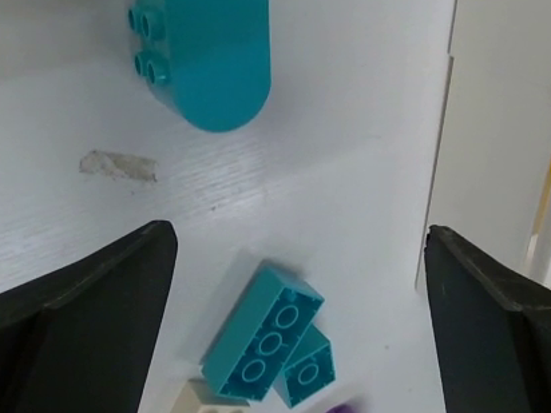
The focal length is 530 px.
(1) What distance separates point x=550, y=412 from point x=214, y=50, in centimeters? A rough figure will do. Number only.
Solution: 15
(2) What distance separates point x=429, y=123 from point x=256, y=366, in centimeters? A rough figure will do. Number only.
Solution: 16
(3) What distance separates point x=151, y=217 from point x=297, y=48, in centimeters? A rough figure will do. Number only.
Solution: 10
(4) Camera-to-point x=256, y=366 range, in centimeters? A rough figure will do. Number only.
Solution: 27
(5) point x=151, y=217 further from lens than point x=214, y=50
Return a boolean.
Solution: true
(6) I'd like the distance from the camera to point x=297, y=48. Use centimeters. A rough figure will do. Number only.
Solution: 23
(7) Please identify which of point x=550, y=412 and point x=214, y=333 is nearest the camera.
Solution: point x=550, y=412
